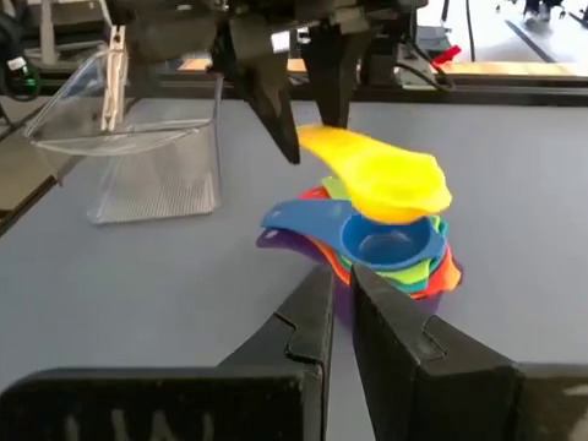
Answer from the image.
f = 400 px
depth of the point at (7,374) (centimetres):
28
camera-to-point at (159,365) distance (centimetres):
28
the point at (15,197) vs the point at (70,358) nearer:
point at (70,358)
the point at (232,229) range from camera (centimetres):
38
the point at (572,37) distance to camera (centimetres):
308
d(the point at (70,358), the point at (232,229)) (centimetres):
16
